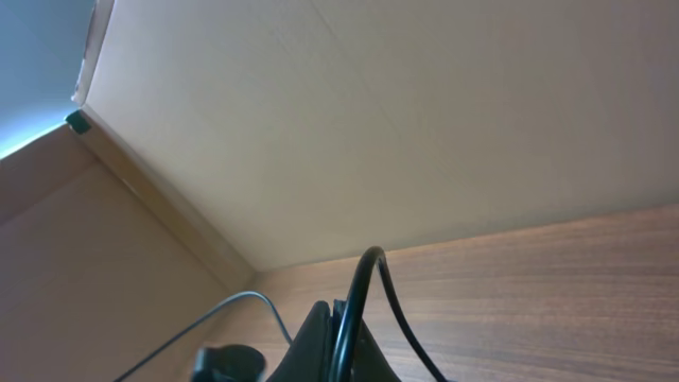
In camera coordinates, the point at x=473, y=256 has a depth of 22.7 in.
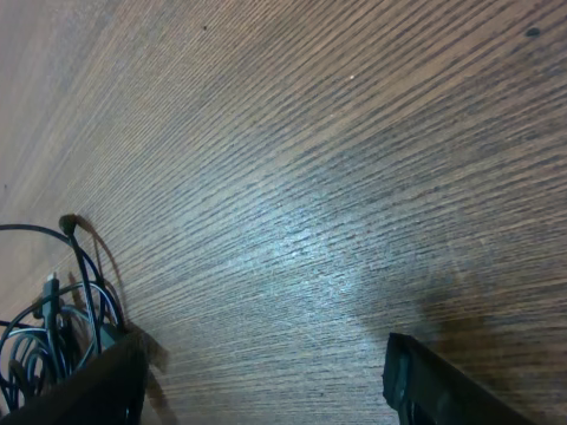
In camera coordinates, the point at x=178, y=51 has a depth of 7.2 in.
